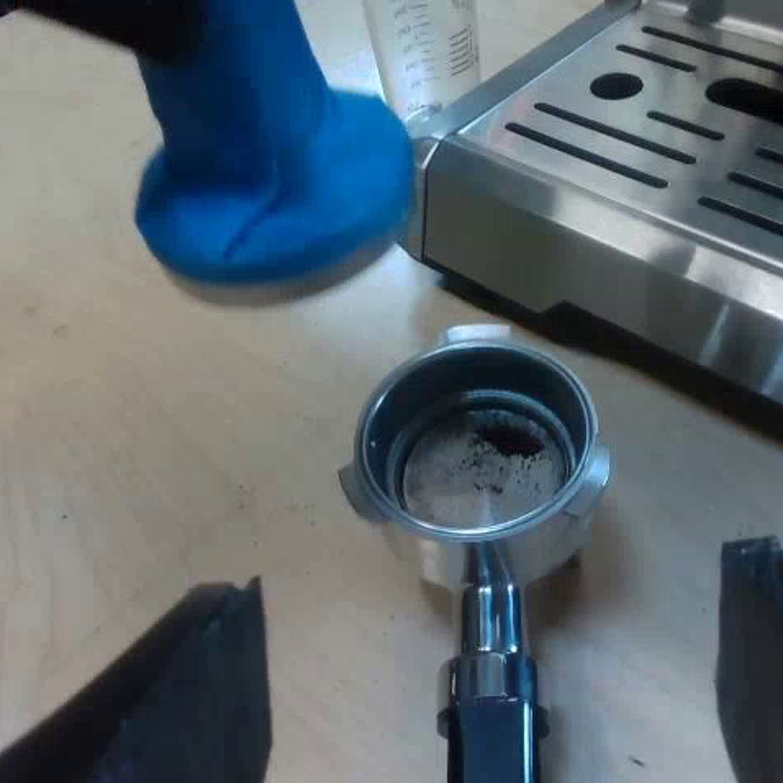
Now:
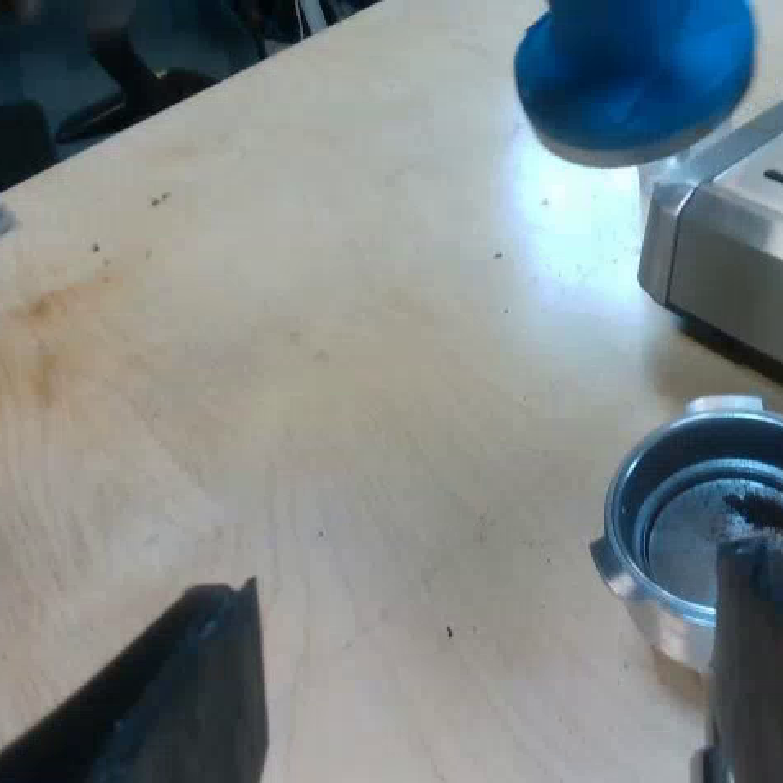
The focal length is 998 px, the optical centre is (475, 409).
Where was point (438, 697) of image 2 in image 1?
hidden
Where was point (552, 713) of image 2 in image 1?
[318, 674]
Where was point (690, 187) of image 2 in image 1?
[436, 140]
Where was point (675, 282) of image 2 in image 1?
[429, 237]
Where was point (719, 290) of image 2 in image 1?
[471, 243]
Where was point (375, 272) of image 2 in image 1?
[122, 241]
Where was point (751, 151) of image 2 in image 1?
[493, 105]
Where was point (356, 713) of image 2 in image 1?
hidden
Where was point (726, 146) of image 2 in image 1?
[469, 101]
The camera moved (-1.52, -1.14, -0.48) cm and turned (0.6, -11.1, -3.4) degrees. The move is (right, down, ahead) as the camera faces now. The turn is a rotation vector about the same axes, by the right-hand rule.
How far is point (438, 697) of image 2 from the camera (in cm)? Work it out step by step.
Match in image 1: hidden, so can't triangulate
Estimated depth ≈ 29.2 cm
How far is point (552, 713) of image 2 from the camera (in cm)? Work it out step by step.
Match in image 1: (318, 674)
Lens distortion: small
With the camera's turn undone = (318, 674) rotated by (-0.6, 11.1, 3.4) degrees = (497, 678)
Parallax in x = 497 - 552 = -55 px
Pixels from centre = 497 - 475 = 22 px
Depth = (focal length × move right - pixels from centre × move ahead) / parallax = (998 × (-1.52) - 22 × (-0.48)) / (-55) = (-1516.96 - (-10.56)) / (-55) = -1506.4 / (-55) = 27.4 cm
